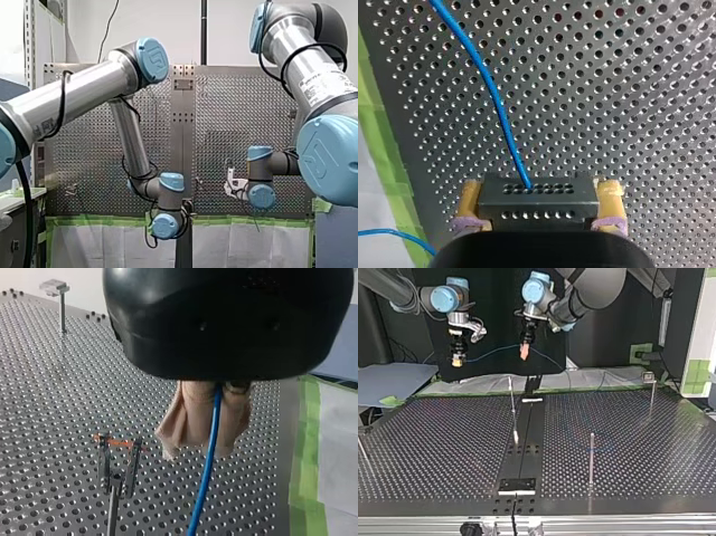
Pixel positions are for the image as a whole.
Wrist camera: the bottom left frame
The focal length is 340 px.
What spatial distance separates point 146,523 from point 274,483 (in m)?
0.204

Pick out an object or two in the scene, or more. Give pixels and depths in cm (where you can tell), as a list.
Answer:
- clip post (116,478): 29.2 cm
- blue cable (207,462)

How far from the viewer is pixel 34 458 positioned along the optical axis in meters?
0.457

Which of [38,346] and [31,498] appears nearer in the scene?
[31,498]

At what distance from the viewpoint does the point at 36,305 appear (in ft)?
2.971

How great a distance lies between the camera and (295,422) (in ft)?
2.118

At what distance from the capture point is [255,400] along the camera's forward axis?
0.693 meters

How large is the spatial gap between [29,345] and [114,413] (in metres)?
0.281

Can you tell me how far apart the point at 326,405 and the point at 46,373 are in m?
0.578

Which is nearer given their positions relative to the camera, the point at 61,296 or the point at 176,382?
the point at 176,382

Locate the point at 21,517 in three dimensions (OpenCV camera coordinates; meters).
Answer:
(-0.175, 0.129, 0.383)

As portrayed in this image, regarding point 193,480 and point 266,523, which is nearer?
point 266,523

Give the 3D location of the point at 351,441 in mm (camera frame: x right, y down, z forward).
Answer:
(328, 75, 636)

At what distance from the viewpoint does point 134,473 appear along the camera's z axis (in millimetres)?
281

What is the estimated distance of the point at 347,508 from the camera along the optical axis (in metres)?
0.477

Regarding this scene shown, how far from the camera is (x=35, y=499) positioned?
15.83 inches

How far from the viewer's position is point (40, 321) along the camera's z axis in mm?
825

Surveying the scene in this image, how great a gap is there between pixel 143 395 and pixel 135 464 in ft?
1.200
